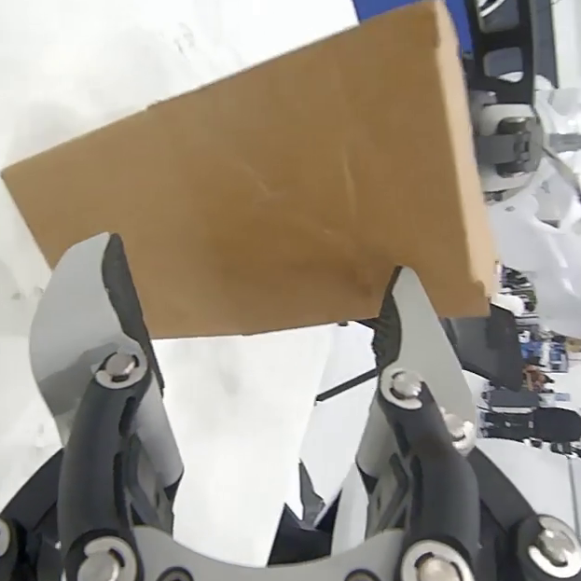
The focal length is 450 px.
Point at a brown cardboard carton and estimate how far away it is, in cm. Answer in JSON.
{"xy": [268, 198], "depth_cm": 13.4}
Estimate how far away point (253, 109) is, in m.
0.12
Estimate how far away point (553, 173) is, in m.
0.27
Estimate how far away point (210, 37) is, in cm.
29.9
